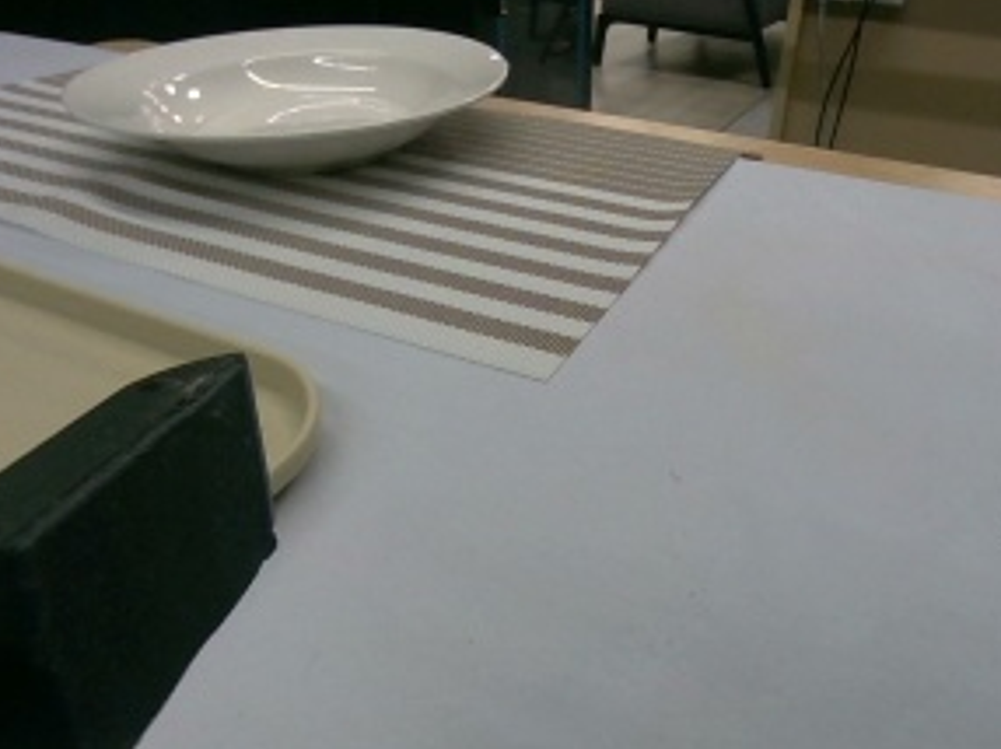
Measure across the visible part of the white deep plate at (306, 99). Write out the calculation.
Actual size ≈ 18.9 cm
Opposite edges: (72, 113), (495, 88)
Size in the image = √((495 - 72)² + (113 - 88)²) = 424 px
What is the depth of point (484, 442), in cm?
21.1
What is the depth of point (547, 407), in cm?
22.4
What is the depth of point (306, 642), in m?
0.159
